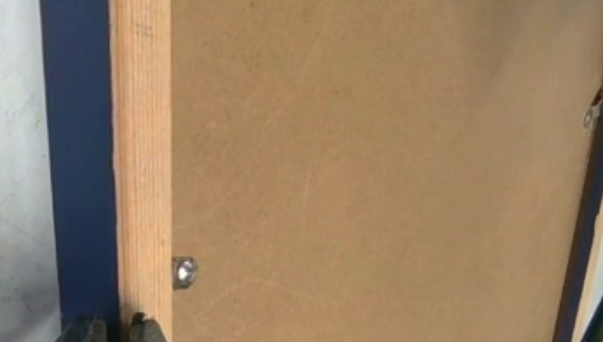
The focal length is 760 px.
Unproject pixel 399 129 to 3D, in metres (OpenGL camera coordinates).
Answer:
(0.027, 0.011, -0.233)

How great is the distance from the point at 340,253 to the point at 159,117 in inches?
3.92

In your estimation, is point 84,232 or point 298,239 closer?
point 84,232

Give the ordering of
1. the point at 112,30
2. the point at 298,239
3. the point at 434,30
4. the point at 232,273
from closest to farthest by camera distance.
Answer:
the point at 112,30 < the point at 232,273 < the point at 298,239 < the point at 434,30

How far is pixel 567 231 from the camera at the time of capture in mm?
408

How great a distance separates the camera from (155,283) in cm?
14.2

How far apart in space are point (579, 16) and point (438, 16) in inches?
4.87

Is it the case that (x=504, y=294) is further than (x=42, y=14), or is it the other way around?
(x=504, y=294)

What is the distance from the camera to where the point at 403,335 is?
0.271 meters

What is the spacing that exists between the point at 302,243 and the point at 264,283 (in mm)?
17

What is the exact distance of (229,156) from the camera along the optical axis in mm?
169

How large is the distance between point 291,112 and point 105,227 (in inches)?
2.59

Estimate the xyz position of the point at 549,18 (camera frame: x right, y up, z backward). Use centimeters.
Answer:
(8.9, 5.6, -31.2)

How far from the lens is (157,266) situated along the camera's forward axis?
14.1 cm

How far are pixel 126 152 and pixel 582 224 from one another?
336 mm

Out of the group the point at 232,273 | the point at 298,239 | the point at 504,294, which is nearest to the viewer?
the point at 232,273

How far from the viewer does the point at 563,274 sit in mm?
425

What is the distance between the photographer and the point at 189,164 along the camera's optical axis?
6.24 inches

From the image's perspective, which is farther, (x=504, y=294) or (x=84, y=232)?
(x=504, y=294)

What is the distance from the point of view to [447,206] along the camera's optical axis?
275 millimetres

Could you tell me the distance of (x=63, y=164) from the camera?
136mm

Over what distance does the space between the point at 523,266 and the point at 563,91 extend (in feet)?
0.258

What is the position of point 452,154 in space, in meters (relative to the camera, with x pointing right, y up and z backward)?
(0.048, 0.005, -0.268)
